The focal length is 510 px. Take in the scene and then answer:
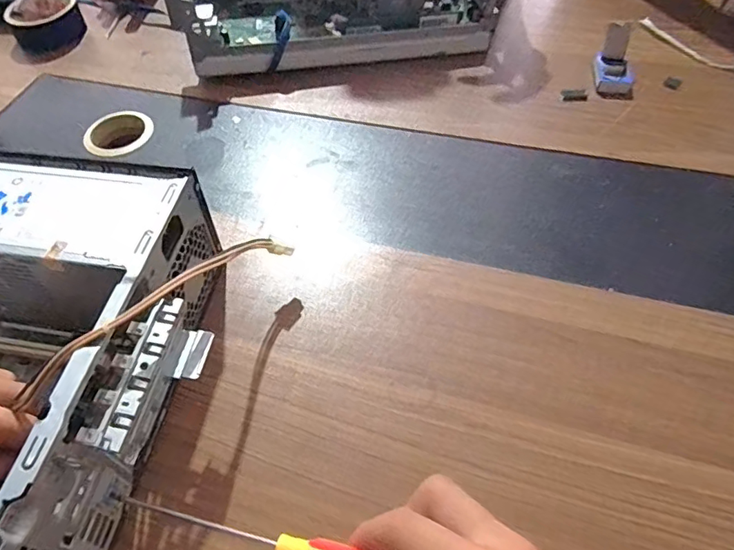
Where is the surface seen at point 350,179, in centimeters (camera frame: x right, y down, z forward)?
(-1.6, -8.8, 46.9)

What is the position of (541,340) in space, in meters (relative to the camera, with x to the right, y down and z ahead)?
(0.121, 0.046, 0.374)

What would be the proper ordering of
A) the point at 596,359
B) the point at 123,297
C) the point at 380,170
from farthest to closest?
the point at 380,170 > the point at 596,359 > the point at 123,297

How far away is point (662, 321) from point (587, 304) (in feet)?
0.161

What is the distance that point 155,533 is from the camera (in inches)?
11.54

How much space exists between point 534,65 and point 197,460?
0.521 meters

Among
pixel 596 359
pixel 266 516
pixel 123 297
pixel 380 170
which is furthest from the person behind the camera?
pixel 380 170

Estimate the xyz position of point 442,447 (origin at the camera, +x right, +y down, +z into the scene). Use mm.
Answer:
(46, 106, 324)

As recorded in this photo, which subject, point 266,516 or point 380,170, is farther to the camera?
point 380,170

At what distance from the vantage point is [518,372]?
14.09 inches

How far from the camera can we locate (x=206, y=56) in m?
0.533

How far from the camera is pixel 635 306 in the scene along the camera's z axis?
0.390 meters

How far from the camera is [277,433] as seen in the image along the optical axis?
32.9 centimetres

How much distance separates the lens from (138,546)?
0.289m

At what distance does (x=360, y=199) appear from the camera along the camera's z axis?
453 millimetres

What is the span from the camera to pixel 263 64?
0.545m

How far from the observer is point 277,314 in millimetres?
381

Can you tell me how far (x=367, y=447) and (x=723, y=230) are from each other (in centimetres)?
33.5

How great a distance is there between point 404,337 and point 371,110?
0.269 metres

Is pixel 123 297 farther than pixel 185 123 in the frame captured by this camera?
No

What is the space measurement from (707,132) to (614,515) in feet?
1.256

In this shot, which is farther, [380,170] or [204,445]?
[380,170]

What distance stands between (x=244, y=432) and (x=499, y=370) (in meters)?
0.175
